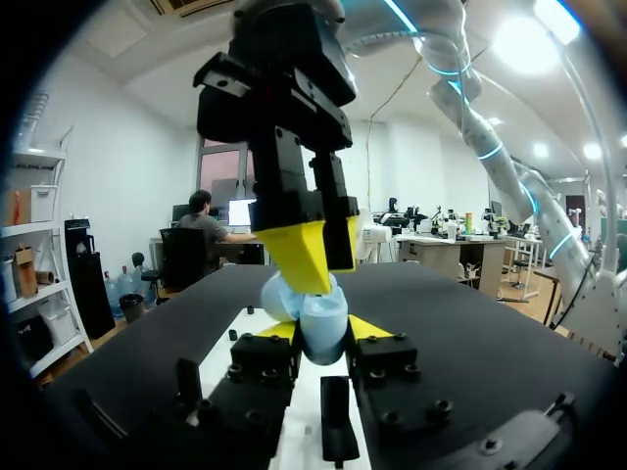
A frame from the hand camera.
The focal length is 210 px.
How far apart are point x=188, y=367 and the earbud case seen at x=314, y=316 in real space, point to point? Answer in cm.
about 12.7 cm
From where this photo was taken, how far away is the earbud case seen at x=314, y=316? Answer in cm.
about 9.3 cm
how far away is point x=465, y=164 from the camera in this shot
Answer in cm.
about 269.8 cm
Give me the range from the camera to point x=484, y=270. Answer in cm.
about 139.8 cm
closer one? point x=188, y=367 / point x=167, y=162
point x=188, y=367
